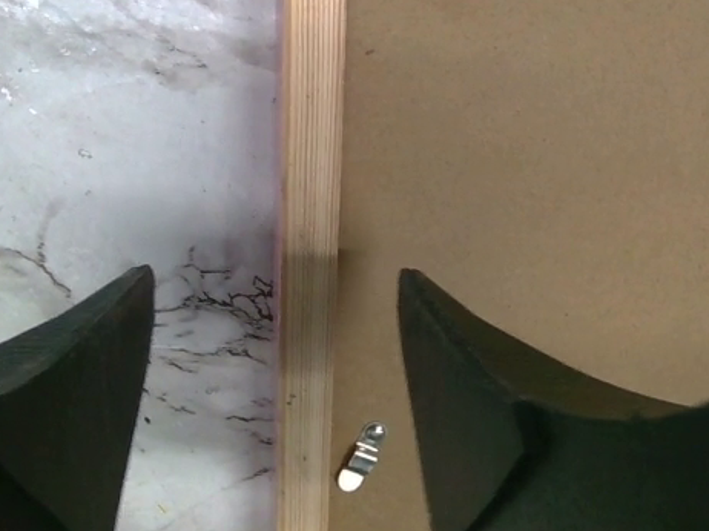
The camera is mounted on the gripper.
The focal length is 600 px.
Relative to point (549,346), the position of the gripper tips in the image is higher.
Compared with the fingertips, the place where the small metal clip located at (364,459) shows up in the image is lower.
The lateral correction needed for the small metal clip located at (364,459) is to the right.
